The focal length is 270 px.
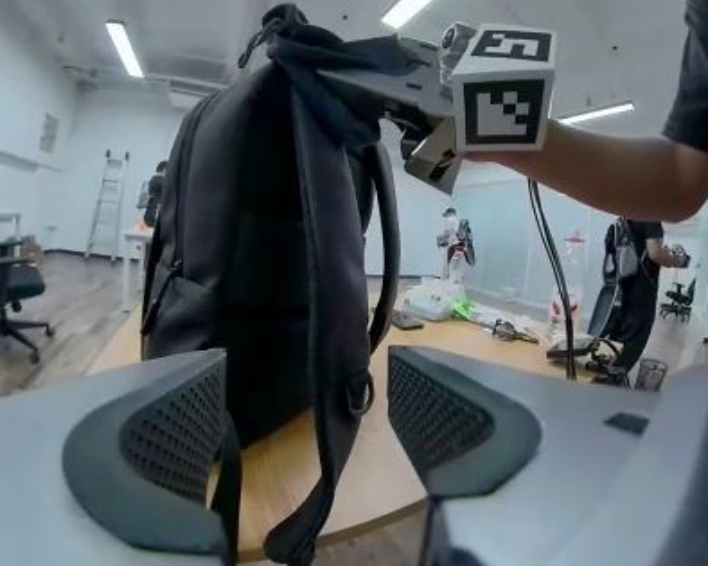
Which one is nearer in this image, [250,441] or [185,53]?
[250,441]

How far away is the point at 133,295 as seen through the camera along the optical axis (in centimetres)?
238.4

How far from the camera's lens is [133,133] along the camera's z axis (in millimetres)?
3082

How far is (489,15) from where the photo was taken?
2097 millimetres

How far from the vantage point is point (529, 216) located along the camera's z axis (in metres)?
4.898

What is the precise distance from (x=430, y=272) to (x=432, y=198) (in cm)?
174.7

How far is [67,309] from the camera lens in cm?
165.2

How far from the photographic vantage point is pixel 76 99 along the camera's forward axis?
7.717ft

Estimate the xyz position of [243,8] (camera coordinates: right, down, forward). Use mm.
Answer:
(-1096, -2910, 1806)

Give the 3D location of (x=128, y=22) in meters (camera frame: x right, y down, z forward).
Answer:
(-2.703, -3.084, 1.613)

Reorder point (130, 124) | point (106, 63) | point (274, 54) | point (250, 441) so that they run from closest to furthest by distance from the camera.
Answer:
point (274, 54)
point (250, 441)
point (106, 63)
point (130, 124)

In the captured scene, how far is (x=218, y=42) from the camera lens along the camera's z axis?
8.010 ft

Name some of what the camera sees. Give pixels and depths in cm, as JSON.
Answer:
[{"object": "backpack", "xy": [252, 227], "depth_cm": 20.4}]

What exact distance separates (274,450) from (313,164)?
0.295 m

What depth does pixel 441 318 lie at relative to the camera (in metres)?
0.872

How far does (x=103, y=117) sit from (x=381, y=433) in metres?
5.502

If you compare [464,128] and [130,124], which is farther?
[130,124]

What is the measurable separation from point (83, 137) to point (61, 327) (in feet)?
12.017
